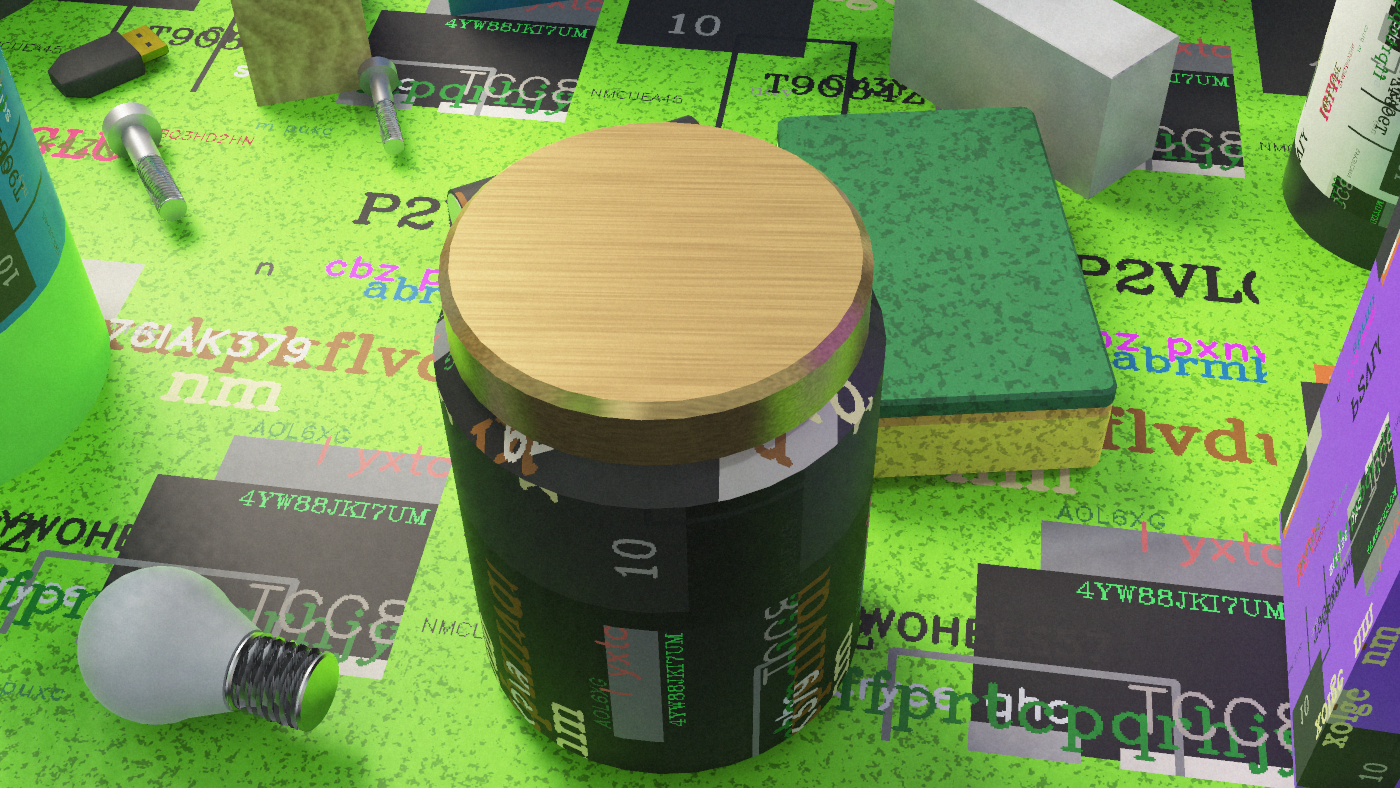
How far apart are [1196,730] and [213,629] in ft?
0.662

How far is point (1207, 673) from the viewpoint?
35.7 centimetres

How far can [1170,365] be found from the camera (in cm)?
41.9

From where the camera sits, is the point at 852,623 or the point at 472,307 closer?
the point at 472,307

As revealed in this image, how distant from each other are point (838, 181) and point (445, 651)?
15.5cm

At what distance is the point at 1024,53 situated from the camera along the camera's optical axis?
45.3 cm

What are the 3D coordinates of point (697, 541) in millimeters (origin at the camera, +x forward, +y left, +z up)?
(282, 0, -25)

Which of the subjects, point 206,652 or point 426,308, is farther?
point 426,308

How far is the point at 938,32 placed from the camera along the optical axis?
47.6cm

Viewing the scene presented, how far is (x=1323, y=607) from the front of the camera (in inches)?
13.11

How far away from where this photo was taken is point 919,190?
42.4 centimetres

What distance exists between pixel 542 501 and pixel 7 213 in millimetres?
162

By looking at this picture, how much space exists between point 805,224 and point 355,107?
0.243 meters

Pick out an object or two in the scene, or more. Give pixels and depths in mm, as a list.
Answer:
- bolt (381, 89): 487 mm
- sponge (969, 290): 399 mm

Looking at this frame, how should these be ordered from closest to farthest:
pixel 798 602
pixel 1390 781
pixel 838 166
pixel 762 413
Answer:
1. pixel 762 413
2. pixel 798 602
3. pixel 1390 781
4. pixel 838 166

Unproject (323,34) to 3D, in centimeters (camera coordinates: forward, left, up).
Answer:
(48.5, 10.9, 10.4)

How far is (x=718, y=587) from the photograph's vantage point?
293 mm

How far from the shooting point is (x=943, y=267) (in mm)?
404
